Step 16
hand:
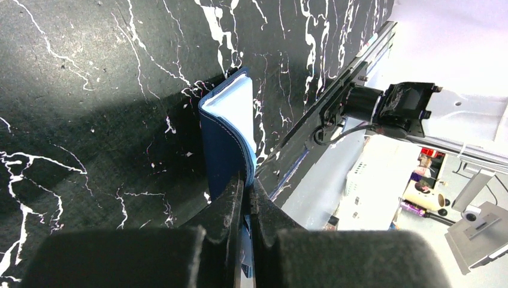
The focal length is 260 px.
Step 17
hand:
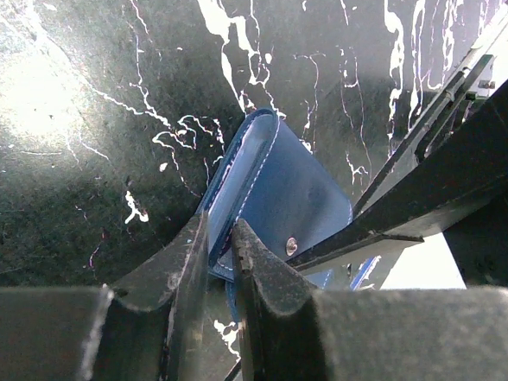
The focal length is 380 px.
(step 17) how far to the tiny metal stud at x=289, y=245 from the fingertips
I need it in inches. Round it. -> Approximately 2 inches
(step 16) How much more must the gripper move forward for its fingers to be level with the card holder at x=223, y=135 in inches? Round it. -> Approximately 1 inch
